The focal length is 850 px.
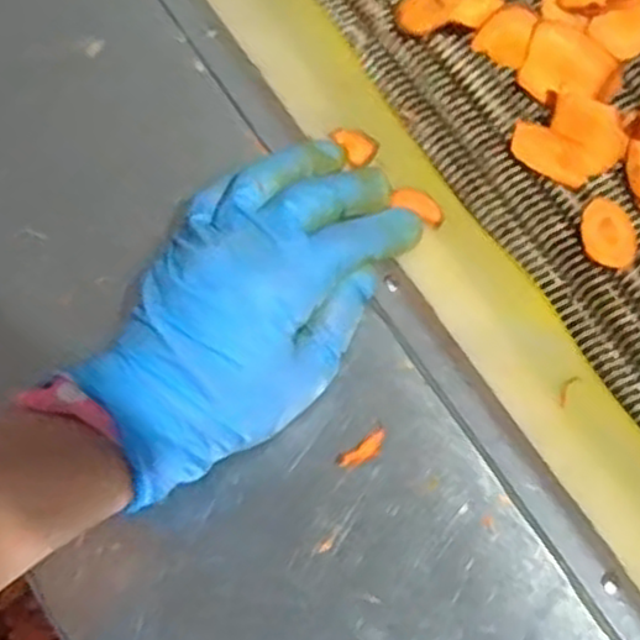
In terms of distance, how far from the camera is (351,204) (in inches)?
14.46

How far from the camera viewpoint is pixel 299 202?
0.354 m

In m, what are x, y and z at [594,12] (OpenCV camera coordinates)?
(0.152, -0.169, 0.464)

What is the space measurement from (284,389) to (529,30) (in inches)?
10.06

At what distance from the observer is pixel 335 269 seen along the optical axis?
35.1cm

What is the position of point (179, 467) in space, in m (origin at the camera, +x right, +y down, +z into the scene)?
(-0.053, 0.058, 0.344)

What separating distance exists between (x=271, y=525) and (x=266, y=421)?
0.044 metres

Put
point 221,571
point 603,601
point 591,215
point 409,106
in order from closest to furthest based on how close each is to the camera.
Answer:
point 603,601 < point 221,571 < point 591,215 < point 409,106

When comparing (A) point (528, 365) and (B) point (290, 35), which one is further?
(B) point (290, 35)

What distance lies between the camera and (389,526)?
1.141 ft

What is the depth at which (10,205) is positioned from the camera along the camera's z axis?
43.0 cm

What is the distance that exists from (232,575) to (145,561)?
37 millimetres

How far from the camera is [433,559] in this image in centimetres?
34.0

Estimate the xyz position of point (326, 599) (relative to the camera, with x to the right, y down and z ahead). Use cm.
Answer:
(0.3, 11.4, 34.2)

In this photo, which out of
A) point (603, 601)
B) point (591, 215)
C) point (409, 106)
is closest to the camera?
point (603, 601)

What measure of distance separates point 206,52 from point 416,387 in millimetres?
199

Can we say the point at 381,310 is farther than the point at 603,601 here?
Yes

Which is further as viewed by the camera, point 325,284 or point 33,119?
point 33,119

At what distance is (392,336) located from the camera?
371 millimetres

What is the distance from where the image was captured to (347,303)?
14.31 inches

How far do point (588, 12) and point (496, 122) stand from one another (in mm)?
80

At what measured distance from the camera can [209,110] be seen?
1.416 ft

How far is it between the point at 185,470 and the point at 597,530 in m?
0.169
